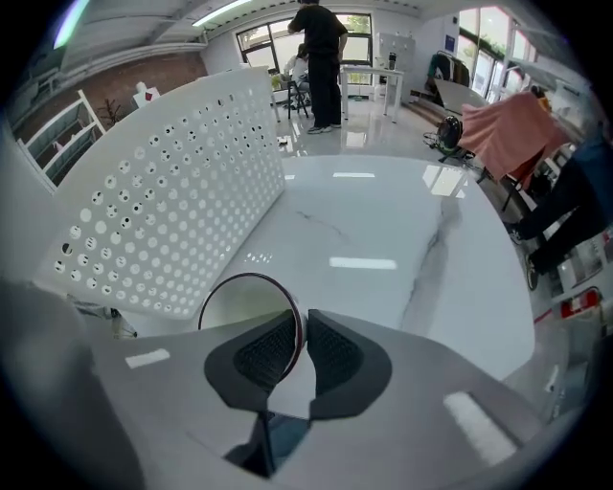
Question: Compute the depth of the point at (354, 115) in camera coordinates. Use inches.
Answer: Maybe 72.5 in.

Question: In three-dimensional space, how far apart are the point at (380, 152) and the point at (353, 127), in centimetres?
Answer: Around 72.9 cm, point to point.

